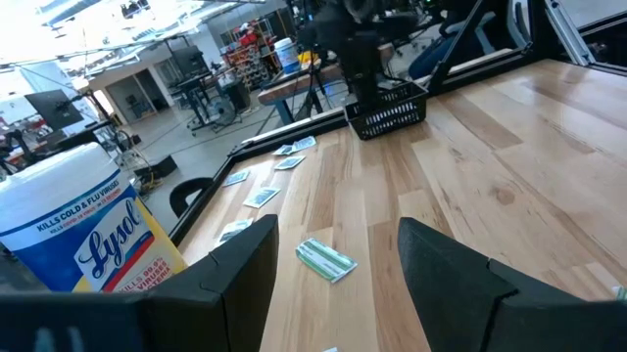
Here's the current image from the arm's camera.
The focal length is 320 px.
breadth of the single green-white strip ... 0.035 metres
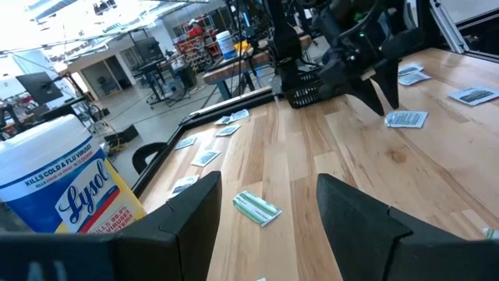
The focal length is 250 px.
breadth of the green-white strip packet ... 0.036 metres
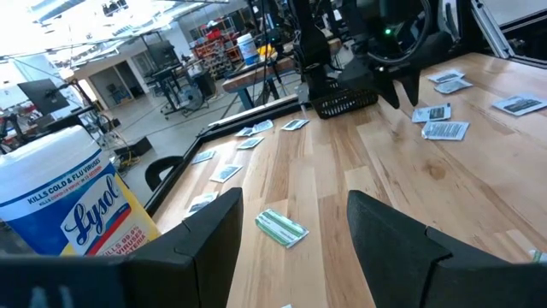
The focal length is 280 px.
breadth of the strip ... 0.035 metres
